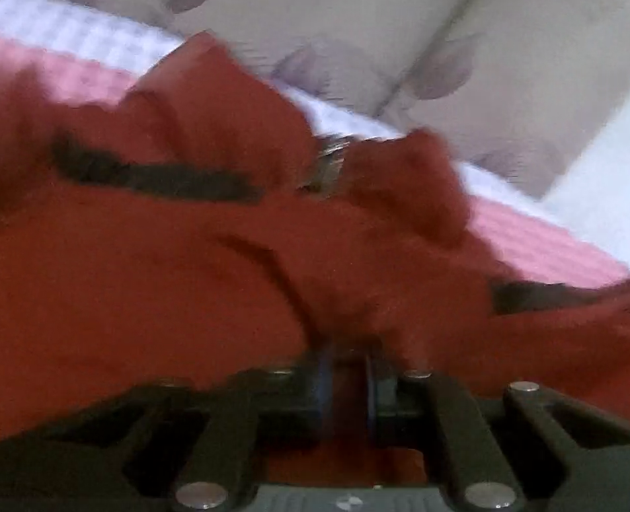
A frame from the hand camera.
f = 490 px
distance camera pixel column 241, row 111 24.5 cm
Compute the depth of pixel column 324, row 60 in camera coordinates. 46.4 cm
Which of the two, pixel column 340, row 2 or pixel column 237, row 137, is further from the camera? pixel column 340, row 2
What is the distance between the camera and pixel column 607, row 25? 40.9 cm
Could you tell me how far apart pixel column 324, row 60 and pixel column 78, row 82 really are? 24.1 cm
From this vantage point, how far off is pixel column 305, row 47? 45.0 cm
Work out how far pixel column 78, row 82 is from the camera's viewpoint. 32.9 cm
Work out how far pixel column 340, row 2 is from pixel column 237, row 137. 25.2 cm
